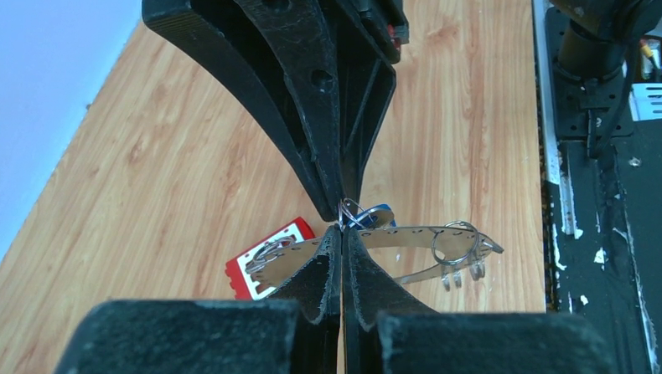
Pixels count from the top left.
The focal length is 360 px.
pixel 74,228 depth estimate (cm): 52.4
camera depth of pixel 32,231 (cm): 54.7
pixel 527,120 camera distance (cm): 40.0
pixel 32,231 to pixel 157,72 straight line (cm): 31.5
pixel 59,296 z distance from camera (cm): 47.7
